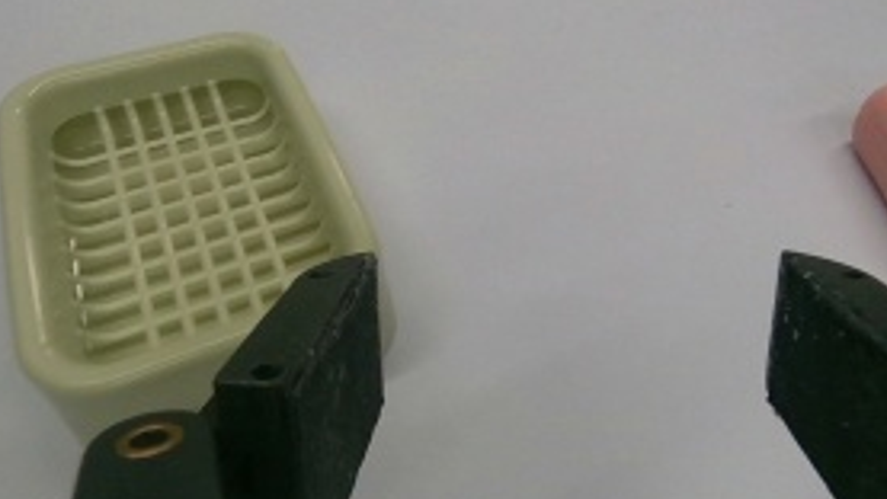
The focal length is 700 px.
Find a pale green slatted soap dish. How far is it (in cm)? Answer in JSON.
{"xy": [180, 199], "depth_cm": 20.8}
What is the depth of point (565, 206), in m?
0.23
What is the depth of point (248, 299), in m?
0.18
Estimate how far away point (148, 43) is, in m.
0.27
